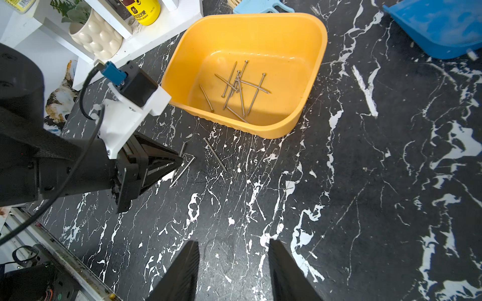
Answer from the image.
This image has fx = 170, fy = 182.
the shallow yellow-orange plastic tub at (280,41) distance (gripper tips) = 29 centimeters
